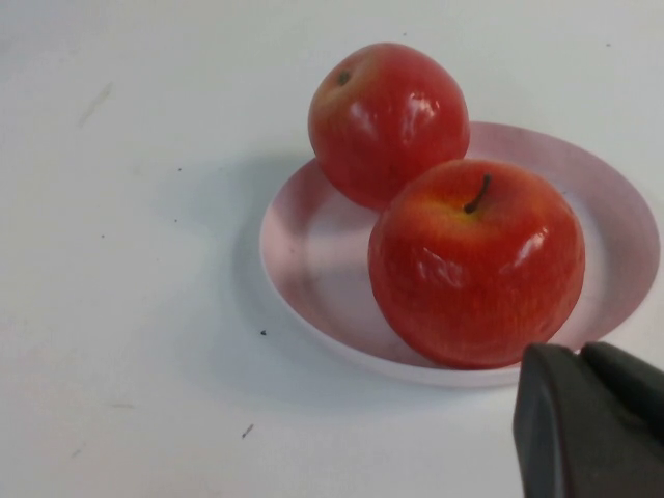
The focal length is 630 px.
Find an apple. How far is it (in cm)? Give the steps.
Position in the image: (478, 249)
Edges: (402, 338), (553, 187)
Size in pixels = √((553 - 402)² + (338 - 187)²) = 214 px
Actual size ≈ 8.5 cm
Depth = focal length · actual size / size in pixels = 630 · 8.5 / 214 = 25.0 cm
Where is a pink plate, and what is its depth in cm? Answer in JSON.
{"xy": [314, 232], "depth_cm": 32.7}
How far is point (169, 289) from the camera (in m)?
0.314
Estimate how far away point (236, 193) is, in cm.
36.8
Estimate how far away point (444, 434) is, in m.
0.245
